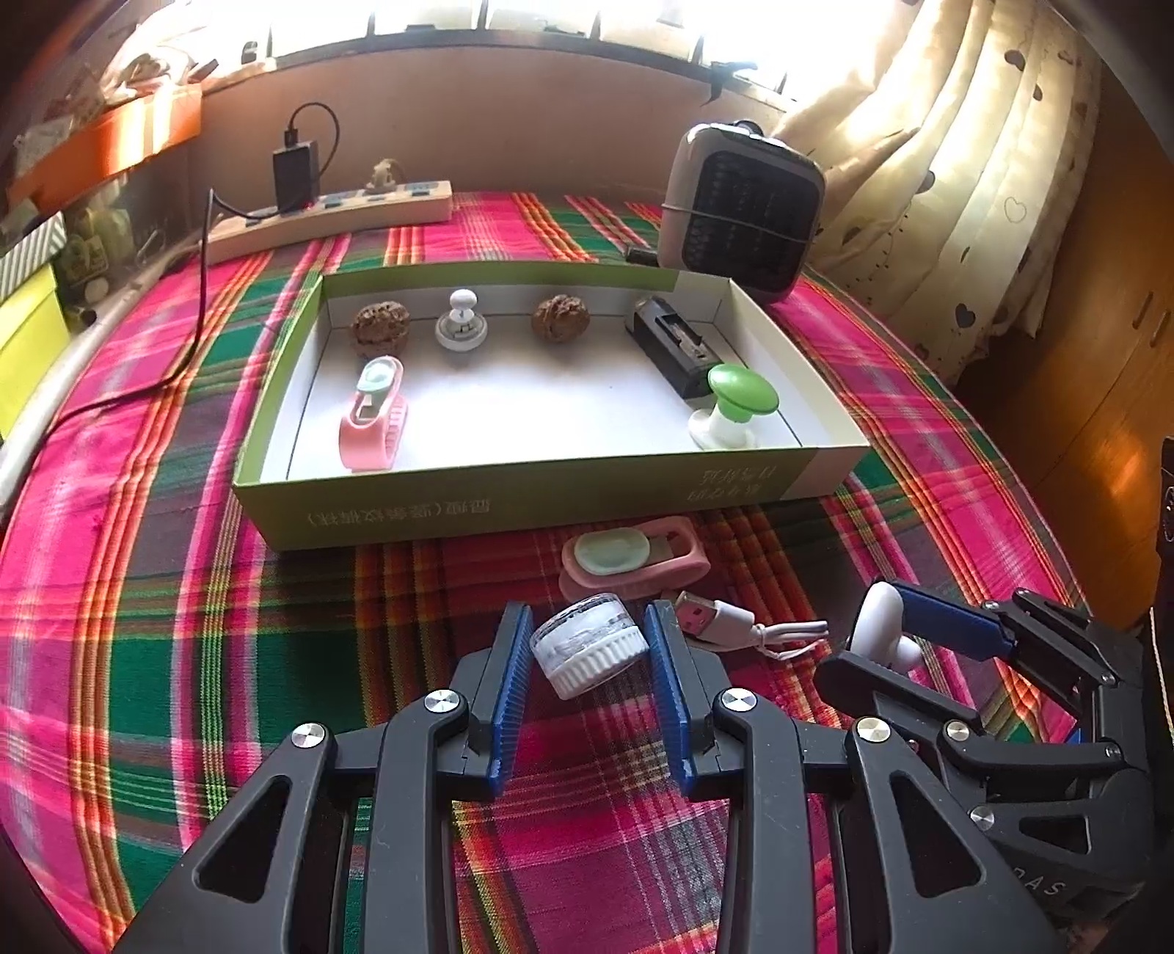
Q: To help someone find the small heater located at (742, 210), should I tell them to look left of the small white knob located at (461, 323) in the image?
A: no
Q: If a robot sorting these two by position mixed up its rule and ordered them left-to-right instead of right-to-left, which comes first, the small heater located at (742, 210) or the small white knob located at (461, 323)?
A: the small white knob
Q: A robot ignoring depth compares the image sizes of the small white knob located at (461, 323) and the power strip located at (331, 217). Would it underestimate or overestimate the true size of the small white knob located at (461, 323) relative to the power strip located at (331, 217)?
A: overestimate
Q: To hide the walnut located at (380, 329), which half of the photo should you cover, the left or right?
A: left
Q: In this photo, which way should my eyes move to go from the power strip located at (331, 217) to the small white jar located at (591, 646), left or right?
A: right
